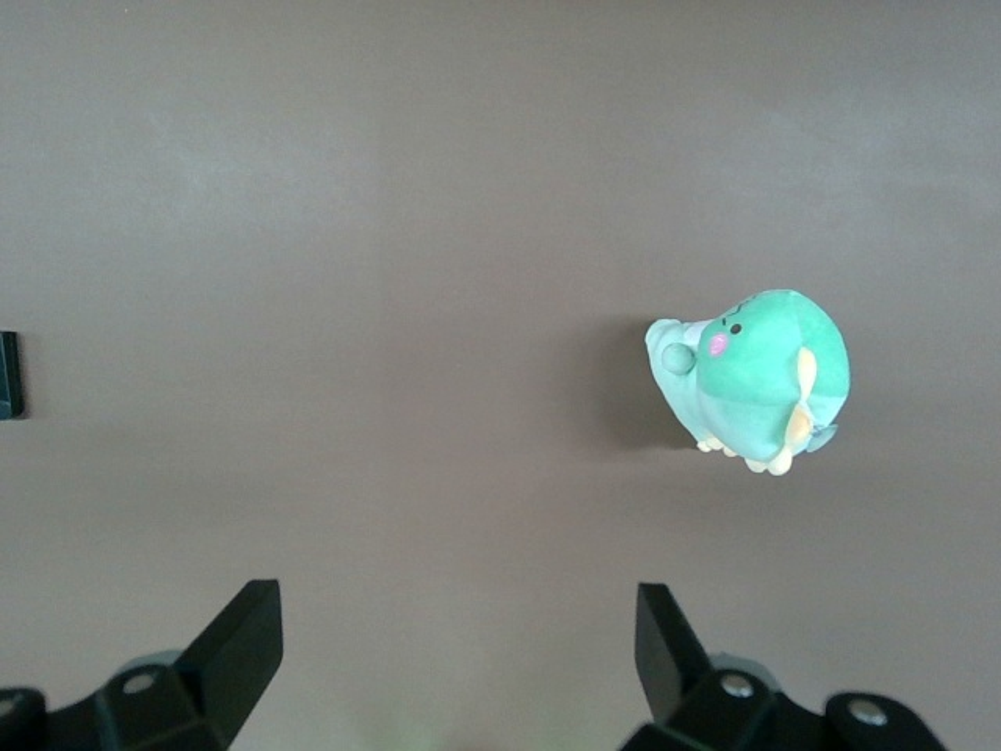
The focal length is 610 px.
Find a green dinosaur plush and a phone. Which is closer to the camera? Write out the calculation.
Green dinosaur plush: at (751, 380), depth ~ 41.3 cm
Phone: at (7, 377), depth ~ 56.4 cm
Depths: 41.3 < 56.4
Closer to the camera: green dinosaur plush
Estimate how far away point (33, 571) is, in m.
0.62
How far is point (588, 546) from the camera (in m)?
0.62
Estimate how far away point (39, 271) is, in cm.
55.9
